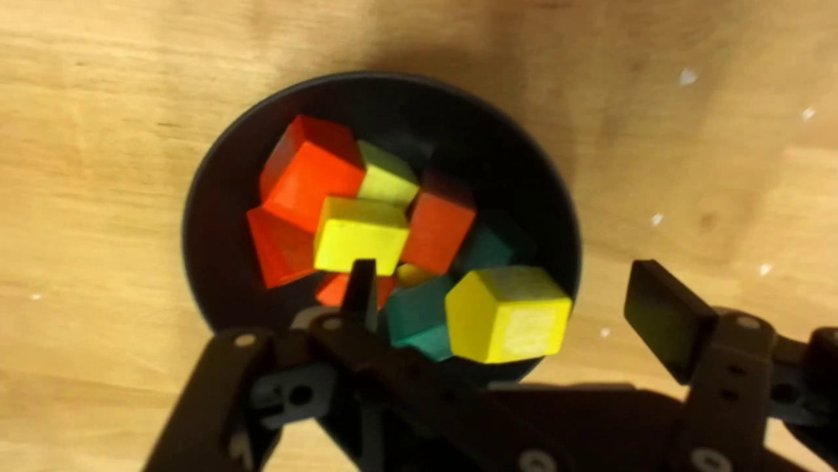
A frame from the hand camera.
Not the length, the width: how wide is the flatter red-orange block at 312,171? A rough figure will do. Probably around 4 cm.
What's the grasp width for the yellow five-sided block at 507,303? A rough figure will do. Somewhere near 5 cm.
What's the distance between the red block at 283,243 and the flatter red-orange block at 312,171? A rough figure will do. Around 4 cm.
